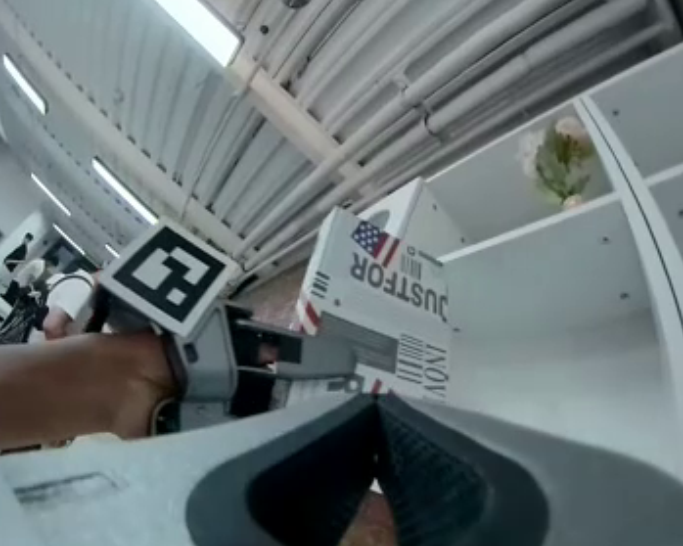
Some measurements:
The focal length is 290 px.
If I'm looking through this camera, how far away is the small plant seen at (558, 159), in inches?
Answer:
Roughly 16.1 in.
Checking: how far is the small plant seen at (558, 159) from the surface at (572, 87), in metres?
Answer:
Around 0.849 m.
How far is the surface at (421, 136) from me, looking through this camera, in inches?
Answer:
Looks like 48.8 in.
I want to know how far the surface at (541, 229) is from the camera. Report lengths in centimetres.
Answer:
It's 32.5 cm away.
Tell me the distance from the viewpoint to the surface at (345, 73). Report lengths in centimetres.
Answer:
Roughly 154.6 cm from the viewpoint.
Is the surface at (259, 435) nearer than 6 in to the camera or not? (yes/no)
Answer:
yes
